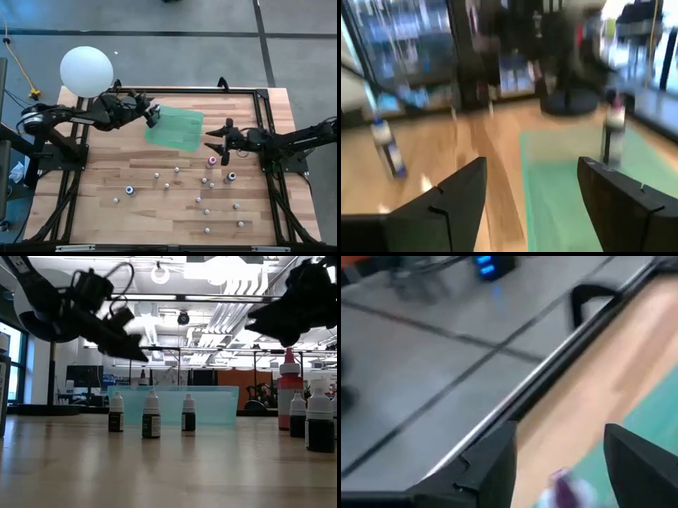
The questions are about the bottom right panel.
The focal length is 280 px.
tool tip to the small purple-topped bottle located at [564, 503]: 4.4 centimeters
